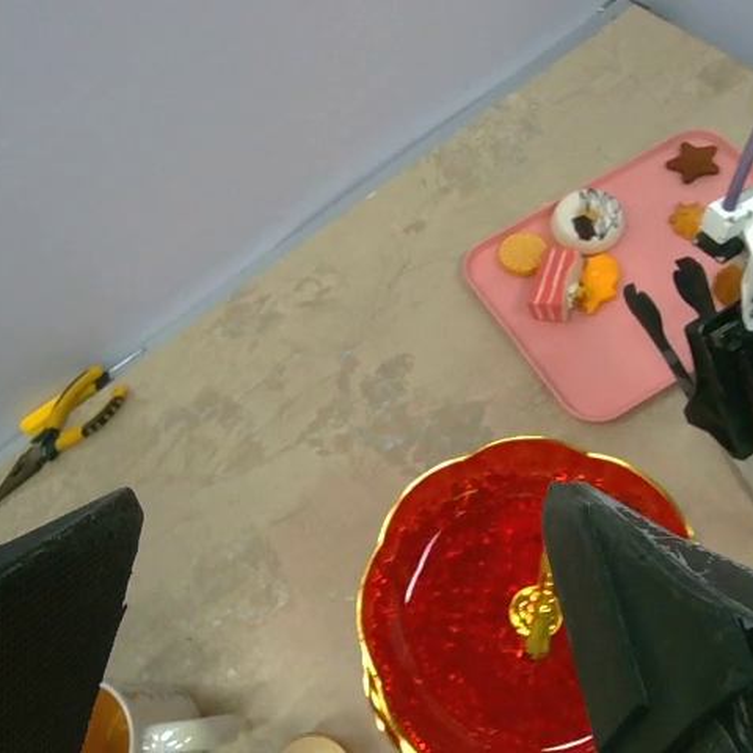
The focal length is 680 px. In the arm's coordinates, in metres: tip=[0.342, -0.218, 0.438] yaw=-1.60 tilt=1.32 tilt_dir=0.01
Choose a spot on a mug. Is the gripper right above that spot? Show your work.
Mug: at (149, 722)
Spot straight below the gripper: (433, 627)
Gap right in the image ≈ -0.201 m
Gap up in the image ≈ -0.037 m
Image right, in the arm's axes = (cos(yaw), sin(yaw)) = (cos(-1.60), sin(-1.60)) = (-0.029, -1.000)
Image up, in the arm's axes = (-sin(yaw), cos(yaw)) = (1.000, -0.029)
Move = gap right · image right + gap up · image up = -0.201 · (-0.029, -1.000) + (-0.037) · (1.000, -0.029) = (-0.031, 0.202) m
Target = tip + move = (0.342, -0.218) + (-0.031, 0.202) = (0.311, -0.016) m
Length of the move = √((-0.031)² + 0.202²) = 0.204 m
Lined up (within 0.02 m)? 0.204 ≥ 0.02, so no
